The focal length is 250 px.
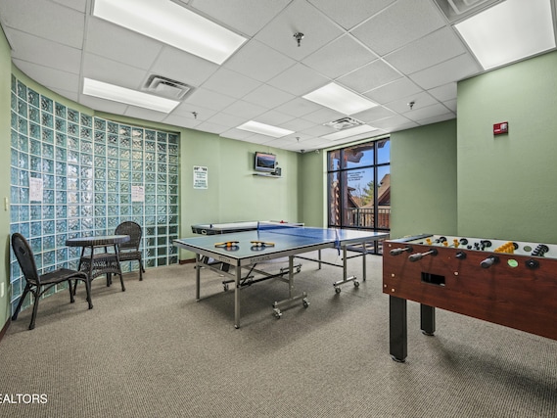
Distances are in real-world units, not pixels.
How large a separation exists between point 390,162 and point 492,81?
8.76ft

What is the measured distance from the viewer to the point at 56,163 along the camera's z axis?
11.7ft

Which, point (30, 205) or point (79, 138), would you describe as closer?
point (30, 205)

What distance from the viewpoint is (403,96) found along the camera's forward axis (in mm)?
3777

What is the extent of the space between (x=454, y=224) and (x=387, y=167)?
1.91 meters

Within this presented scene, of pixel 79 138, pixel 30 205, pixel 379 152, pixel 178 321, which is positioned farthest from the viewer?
pixel 379 152

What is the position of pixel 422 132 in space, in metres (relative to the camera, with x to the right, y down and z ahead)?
(2.91, -1.55, 5.22)

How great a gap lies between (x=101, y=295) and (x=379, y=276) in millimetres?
4190

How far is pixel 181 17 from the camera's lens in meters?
2.20

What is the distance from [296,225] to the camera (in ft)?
18.3

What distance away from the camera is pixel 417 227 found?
532 centimetres

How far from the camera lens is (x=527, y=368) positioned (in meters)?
1.94

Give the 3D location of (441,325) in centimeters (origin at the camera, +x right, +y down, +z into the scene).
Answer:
(165, 118, 261)

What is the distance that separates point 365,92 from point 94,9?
318 cm

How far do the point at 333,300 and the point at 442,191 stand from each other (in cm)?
336

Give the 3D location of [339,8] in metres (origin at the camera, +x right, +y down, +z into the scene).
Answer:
(0.50, -1.65, 2.10)

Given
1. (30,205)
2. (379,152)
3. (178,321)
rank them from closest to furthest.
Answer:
(178,321) < (30,205) < (379,152)

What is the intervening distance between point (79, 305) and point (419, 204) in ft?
19.4

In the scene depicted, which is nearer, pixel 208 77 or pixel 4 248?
pixel 4 248

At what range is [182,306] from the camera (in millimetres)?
3000

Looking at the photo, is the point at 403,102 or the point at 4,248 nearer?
the point at 4,248

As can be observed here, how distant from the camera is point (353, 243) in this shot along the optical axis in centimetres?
334

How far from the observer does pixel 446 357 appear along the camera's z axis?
2050 mm
